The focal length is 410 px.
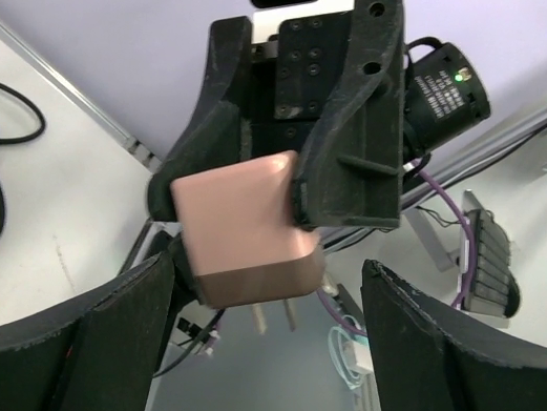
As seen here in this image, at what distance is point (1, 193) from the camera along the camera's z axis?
0.432 m

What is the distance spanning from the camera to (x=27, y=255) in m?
0.429

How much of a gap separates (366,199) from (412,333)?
87 mm

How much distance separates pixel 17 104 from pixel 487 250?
685mm

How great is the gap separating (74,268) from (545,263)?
990 mm

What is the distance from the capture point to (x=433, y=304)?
98 millimetres

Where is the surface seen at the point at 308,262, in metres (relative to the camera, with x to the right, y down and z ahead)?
(0.010, 0.017, 0.123)

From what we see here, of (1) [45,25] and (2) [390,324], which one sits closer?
(2) [390,324]

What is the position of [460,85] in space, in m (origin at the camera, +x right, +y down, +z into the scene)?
(0.108, -0.069, 0.236)

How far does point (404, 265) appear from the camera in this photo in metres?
0.984

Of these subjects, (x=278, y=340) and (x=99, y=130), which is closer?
(x=99, y=130)

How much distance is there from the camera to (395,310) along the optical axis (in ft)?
0.336

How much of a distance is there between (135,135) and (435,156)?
53.1 cm

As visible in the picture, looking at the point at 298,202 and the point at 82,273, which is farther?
the point at 82,273

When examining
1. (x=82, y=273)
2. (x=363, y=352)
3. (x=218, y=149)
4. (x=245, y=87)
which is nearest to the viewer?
(x=218, y=149)

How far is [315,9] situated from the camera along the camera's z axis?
215 millimetres

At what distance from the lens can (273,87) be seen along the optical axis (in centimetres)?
21.0

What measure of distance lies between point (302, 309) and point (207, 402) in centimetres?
33.1

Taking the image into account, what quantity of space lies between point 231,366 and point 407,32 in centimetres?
54.8

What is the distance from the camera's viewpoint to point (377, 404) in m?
0.827

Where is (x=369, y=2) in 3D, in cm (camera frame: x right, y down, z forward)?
(4.1, -8.6, 17.4)

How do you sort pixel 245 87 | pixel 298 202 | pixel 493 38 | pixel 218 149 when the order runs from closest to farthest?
pixel 298 202 → pixel 218 149 → pixel 245 87 → pixel 493 38

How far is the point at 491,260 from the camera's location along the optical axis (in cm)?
64.8
